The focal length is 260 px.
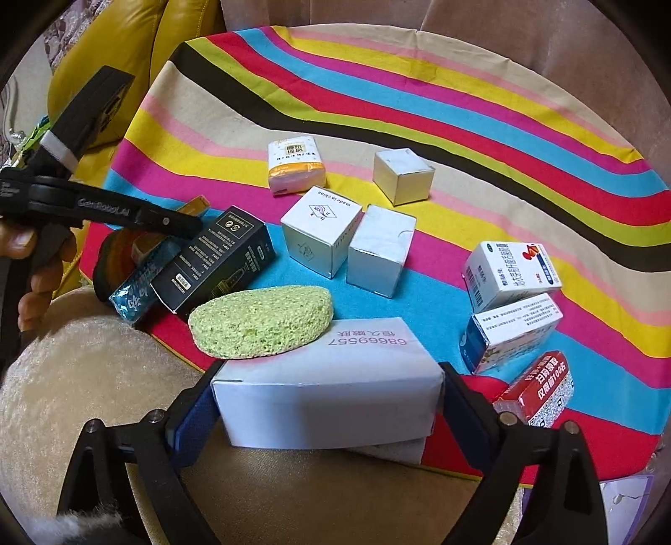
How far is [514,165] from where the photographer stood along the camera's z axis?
0.278m

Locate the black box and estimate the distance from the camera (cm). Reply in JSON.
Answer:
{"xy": [214, 264], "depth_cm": 14.7}

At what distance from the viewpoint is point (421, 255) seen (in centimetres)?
19.4

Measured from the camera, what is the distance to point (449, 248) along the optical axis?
7.76 inches

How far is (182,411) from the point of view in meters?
0.070

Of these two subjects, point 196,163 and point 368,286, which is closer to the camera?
point 368,286

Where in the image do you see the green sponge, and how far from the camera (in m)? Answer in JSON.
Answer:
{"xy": [262, 321], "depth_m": 0.108}

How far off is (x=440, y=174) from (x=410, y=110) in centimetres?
19.6

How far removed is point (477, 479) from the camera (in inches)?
4.23

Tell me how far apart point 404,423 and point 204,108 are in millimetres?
412

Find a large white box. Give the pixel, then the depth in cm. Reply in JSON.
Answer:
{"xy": [331, 386], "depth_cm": 8.5}

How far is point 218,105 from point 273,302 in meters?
0.334

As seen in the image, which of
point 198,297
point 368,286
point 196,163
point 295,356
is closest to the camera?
point 295,356

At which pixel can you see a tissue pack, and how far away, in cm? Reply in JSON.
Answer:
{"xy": [296, 166], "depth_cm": 21.1}

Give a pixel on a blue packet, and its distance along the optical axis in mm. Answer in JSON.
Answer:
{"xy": [141, 285], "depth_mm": 152}

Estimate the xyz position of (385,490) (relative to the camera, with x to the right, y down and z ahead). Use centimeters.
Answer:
(3.1, 11.4, 11.2)

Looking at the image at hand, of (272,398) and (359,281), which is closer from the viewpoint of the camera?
(272,398)

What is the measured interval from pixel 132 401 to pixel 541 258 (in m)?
0.320

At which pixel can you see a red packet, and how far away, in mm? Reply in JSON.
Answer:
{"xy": [539, 388], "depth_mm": 107}

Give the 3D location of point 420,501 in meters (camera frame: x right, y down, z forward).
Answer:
(0.053, 0.123, 0.106)

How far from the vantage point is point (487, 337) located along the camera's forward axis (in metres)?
0.124

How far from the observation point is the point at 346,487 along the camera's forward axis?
0.377ft

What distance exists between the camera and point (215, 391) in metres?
0.086
